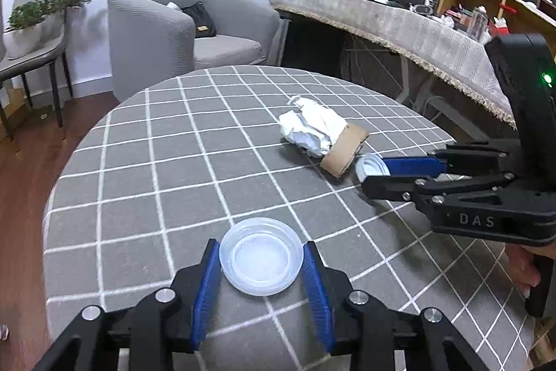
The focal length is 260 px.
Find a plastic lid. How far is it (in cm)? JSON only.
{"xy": [262, 256], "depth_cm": 12.7}
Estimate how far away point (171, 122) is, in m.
0.223
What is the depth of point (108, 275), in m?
0.113
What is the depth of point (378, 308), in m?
0.070
